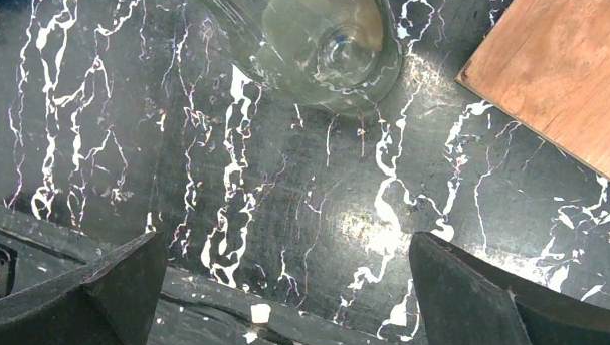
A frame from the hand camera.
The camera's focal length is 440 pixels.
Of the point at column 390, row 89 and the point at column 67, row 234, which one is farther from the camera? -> the point at column 67, row 234
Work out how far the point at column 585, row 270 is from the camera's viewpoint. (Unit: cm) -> about 31.5 cm
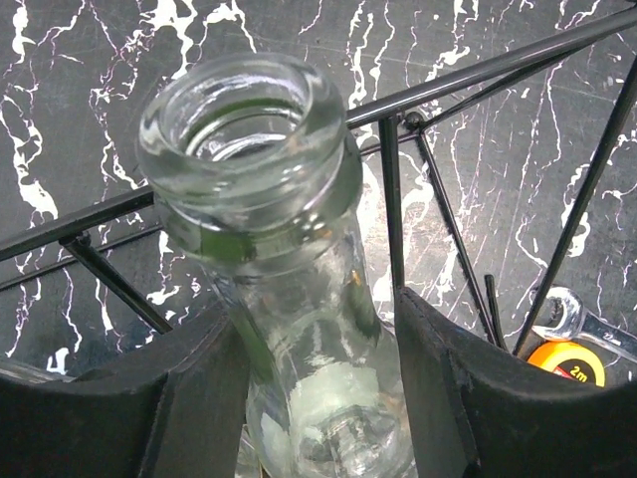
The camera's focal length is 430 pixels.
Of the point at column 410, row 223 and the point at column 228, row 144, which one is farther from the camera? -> the point at column 410, row 223
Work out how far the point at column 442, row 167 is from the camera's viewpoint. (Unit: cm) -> about 31.3 cm
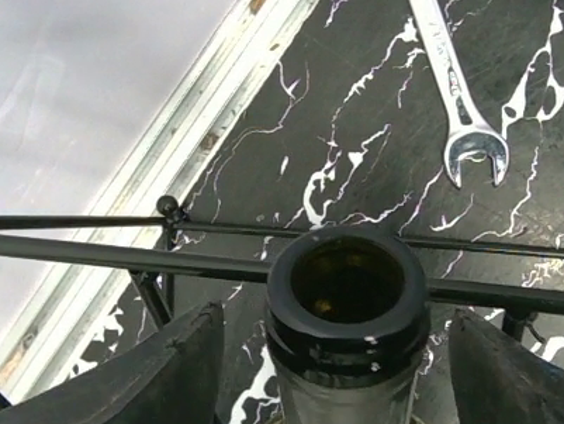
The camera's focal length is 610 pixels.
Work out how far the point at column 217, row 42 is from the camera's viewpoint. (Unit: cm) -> about 35.2 cm
